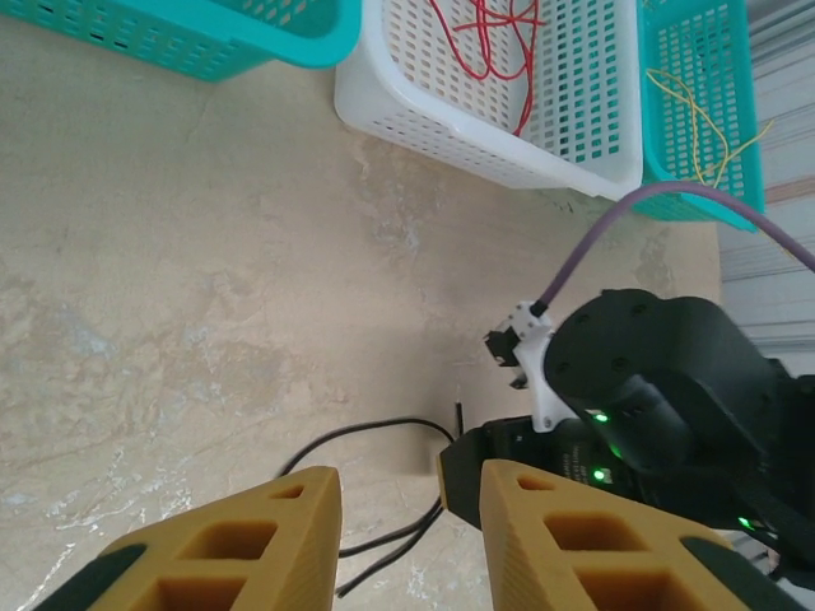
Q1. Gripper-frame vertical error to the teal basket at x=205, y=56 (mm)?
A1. Move 74 millimeters up.

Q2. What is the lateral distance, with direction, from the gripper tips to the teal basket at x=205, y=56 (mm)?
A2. For the teal basket at x=205, y=56: 104 millimeters left.

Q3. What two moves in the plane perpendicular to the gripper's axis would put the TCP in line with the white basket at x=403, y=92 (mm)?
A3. Move 2 millimeters left and 57 millimeters up.

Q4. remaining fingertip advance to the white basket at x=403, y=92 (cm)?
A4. About 20.8 centimeters.

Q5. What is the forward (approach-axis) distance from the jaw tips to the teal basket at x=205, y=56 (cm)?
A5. 21.5 centimeters.

